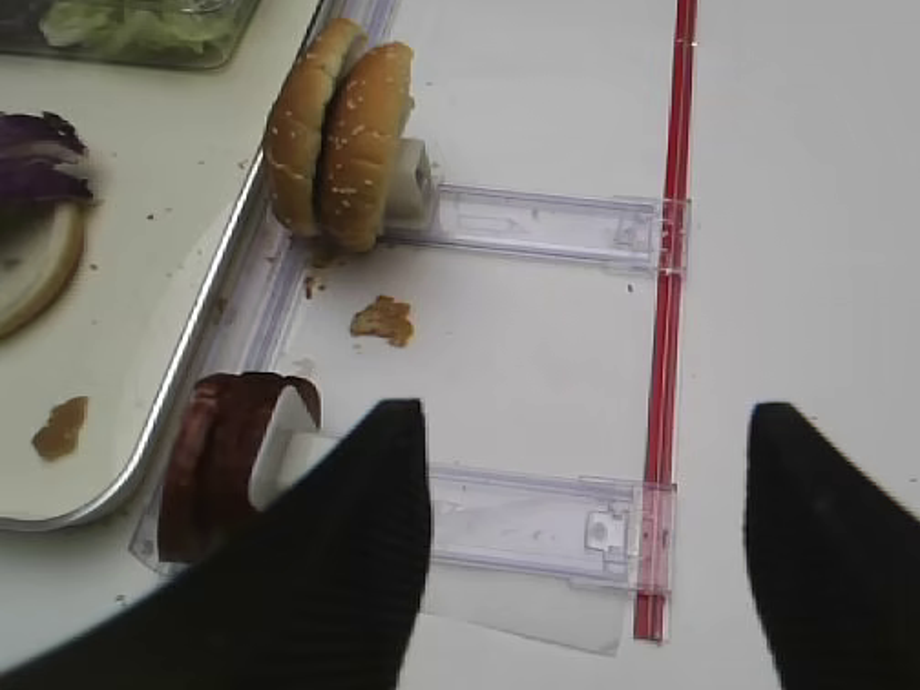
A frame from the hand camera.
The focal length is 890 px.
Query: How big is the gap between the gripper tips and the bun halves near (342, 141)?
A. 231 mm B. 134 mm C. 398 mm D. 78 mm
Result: A
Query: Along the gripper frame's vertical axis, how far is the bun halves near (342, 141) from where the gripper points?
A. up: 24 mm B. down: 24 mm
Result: B
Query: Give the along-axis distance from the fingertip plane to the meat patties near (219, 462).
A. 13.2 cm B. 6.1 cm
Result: A
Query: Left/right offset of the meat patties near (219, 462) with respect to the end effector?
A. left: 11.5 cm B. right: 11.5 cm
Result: A
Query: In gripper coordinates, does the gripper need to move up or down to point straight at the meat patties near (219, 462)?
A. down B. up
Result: A
